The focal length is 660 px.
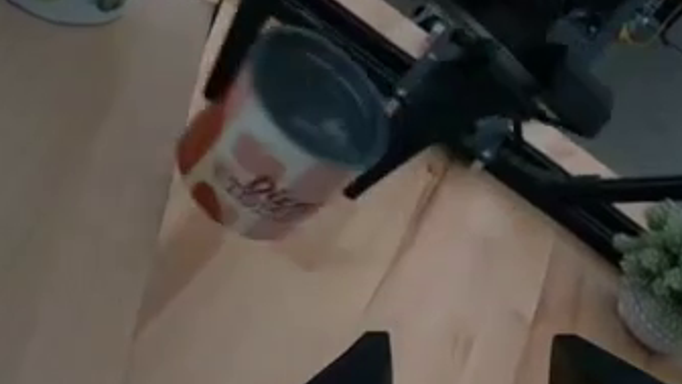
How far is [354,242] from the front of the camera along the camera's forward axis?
544 millimetres

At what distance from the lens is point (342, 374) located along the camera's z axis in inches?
3.32

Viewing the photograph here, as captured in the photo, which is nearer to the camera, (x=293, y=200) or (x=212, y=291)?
(x=293, y=200)

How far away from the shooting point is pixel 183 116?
0.34 m

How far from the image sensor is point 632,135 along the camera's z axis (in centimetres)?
315.9

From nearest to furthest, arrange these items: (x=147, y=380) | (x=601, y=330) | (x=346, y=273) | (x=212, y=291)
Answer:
(x=147, y=380) < (x=212, y=291) < (x=346, y=273) < (x=601, y=330)

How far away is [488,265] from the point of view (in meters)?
0.60

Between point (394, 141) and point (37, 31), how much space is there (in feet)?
0.59

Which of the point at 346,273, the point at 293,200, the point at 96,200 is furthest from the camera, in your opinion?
the point at 346,273

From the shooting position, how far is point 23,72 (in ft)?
1.00

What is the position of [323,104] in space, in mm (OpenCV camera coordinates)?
(-5, -31, 246)

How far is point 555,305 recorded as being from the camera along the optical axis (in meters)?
0.61

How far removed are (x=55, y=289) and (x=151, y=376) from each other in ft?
0.54

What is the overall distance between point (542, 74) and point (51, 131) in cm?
20.2

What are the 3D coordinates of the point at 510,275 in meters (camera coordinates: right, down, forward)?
(0.162, 0.079, 0.611)

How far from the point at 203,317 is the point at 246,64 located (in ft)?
0.76

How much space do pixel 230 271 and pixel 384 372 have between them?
0.39 m

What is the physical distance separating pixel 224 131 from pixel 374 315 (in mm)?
288

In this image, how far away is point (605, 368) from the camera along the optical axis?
0.08 metres

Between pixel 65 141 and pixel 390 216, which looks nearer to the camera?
pixel 65 141

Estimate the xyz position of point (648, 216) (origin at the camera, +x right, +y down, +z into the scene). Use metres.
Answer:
(0.299, 0.023, 0.609)

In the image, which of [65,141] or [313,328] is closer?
[65,141]

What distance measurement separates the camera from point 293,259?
1.649ft
